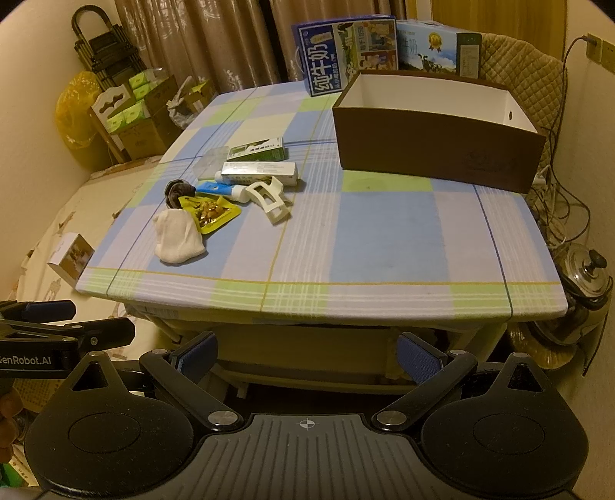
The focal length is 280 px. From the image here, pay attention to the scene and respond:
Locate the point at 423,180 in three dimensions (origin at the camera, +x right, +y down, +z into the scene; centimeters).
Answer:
(19.0, -14.1, 43.2)

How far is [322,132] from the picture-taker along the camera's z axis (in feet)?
1.915

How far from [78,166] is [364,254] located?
199.9cm

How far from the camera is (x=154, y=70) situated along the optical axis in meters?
1.269

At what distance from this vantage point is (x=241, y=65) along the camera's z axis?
1.562m

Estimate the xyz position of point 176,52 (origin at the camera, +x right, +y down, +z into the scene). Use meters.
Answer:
(-0.922, -1.504, 1.458)

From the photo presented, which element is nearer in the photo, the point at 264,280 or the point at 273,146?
the point at 264,280

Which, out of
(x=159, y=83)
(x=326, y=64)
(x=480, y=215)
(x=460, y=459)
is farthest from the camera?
(x=159, y=83)

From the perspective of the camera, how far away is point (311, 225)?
0.409m

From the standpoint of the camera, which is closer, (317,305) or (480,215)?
(317,305)

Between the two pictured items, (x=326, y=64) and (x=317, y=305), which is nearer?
(x=317, y=305)

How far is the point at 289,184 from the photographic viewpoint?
469 millimetres

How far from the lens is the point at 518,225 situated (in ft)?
1.117

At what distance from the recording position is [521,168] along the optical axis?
34.3cm

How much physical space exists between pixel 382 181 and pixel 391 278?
192 mm

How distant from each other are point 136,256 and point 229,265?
198 millimetres

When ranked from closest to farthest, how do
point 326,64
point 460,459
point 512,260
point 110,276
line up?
point 460,459, point 512,260, point 110,276, point 326,64

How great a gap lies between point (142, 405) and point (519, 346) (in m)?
0.773

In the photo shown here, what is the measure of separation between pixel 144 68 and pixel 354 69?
1934 mm

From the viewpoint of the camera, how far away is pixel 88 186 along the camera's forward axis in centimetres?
138.2

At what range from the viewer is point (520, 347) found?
55.0cm

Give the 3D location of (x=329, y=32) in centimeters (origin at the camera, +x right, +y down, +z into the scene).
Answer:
(6.1, -61.6, 57.3)

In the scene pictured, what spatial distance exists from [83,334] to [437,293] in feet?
1.082
